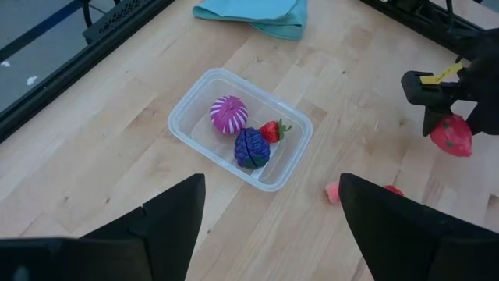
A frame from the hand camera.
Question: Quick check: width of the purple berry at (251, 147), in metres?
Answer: about 0.048 metres

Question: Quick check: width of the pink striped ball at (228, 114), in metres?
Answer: about 0.053 metres

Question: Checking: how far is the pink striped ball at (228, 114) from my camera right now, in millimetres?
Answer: about 348 millimetres

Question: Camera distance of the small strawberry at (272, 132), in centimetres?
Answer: about 36.1 centimetres

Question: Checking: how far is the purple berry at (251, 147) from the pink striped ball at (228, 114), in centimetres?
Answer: about 5.7 centimetres

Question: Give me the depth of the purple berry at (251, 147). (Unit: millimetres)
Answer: about 334 millimetres

